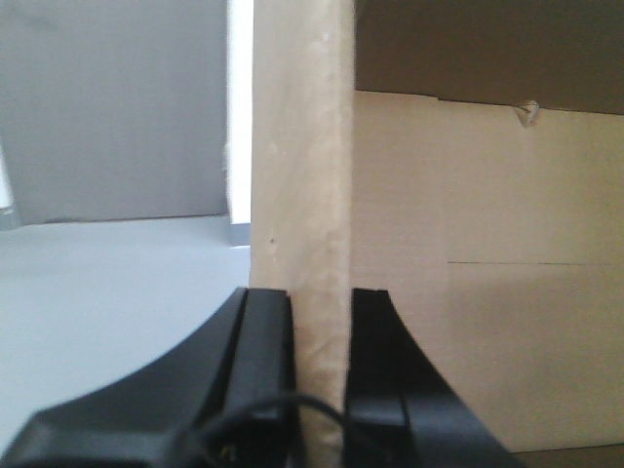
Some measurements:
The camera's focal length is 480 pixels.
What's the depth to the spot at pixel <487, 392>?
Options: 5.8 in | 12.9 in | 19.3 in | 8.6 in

12.9 in

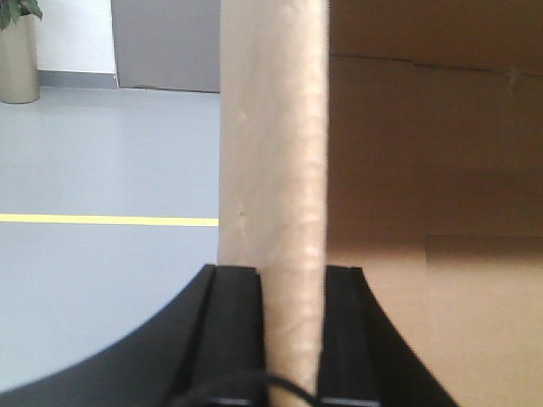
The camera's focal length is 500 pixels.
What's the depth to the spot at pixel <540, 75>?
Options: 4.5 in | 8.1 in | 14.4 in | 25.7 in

14.4 in

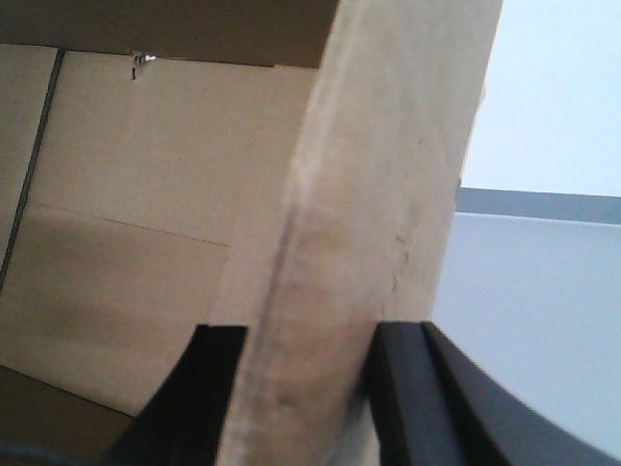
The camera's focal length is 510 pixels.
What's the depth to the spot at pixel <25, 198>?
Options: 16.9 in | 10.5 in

16.9 in

